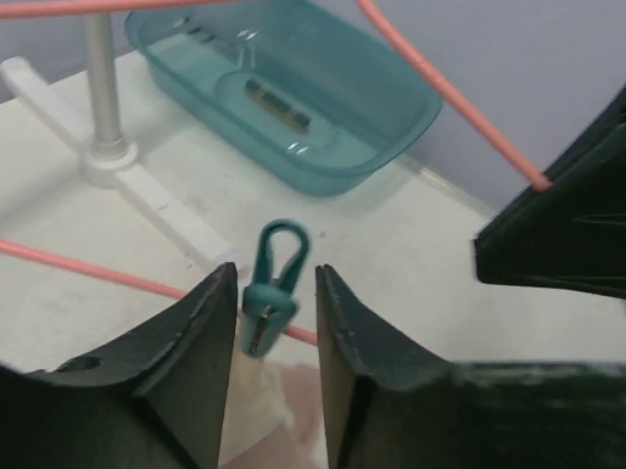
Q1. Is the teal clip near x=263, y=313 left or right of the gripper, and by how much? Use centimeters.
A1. 0.6 to the left

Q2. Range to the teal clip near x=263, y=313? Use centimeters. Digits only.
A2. 17.4

